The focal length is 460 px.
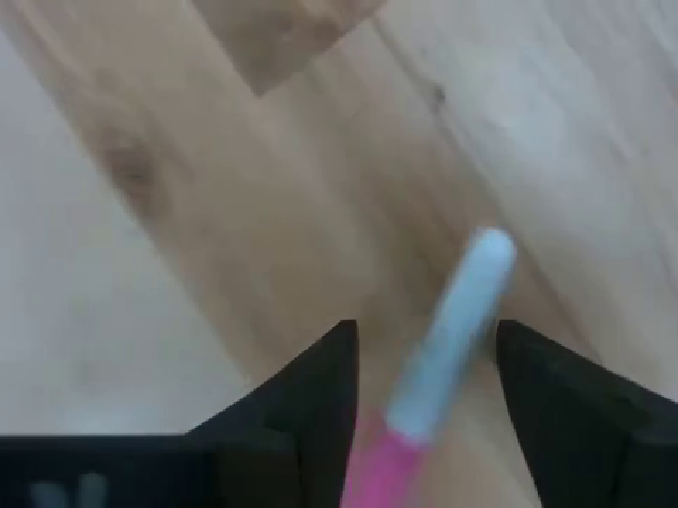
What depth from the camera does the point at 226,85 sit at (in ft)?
0.362

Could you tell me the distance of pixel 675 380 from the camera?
99 mm

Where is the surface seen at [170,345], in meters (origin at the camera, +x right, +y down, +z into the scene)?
(-0.043, 0.023, 0.122)

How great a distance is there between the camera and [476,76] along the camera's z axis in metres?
0.099

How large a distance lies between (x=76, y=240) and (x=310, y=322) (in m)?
0.063

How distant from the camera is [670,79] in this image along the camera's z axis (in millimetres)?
91

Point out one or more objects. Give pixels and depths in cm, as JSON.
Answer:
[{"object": "pink marker", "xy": [442, 352], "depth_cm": 10.7}]

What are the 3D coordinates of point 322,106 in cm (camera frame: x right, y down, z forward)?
(-0.3, -3.4, 10.6)

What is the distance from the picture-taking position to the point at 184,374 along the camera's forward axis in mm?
123

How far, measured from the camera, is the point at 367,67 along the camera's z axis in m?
0.103

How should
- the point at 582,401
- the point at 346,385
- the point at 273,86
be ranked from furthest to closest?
the point at 273,86, the point at 346,385, the point at 582,401

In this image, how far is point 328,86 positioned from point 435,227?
0.133ft

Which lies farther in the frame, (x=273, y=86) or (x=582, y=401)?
(x=273, y=86)

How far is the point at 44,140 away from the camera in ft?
0.398

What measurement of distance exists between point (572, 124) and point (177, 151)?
0.092 meters

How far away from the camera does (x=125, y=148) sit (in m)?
0.117

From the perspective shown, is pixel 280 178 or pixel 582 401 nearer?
pixel 582 401
